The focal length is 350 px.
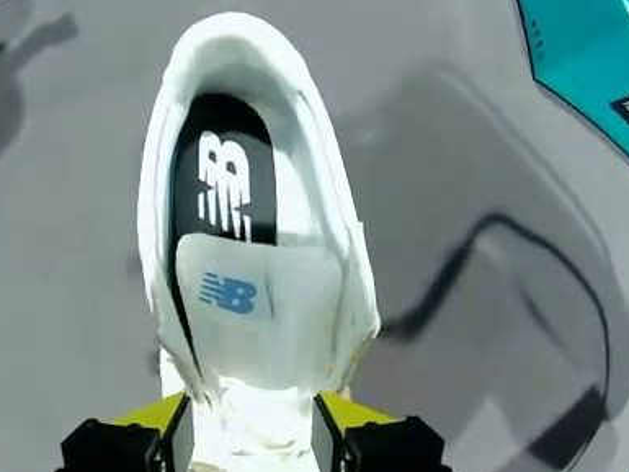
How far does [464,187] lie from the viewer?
9.46 inches

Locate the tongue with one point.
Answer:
(255, 294)

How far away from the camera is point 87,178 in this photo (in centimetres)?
19.5

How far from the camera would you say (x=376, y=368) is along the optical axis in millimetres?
224

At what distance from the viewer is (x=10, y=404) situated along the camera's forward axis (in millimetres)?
173

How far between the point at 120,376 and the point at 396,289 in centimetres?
19.8

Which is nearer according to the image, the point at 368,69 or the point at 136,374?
the point at 136,374

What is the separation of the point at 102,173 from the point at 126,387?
14.9 cm

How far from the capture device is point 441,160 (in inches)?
9.36

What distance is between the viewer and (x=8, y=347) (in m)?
0.177

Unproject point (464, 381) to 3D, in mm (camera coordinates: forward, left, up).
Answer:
(237, -122, -108)

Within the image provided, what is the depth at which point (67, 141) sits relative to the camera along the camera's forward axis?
19.3cm

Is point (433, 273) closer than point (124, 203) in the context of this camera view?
No

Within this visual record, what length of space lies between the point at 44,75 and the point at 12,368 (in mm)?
236

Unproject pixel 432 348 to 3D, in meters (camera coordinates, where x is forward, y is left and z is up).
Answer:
(0.232, -0.088, -0.078)

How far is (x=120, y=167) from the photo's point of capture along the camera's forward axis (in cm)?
20.0

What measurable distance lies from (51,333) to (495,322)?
33.5 centimetres
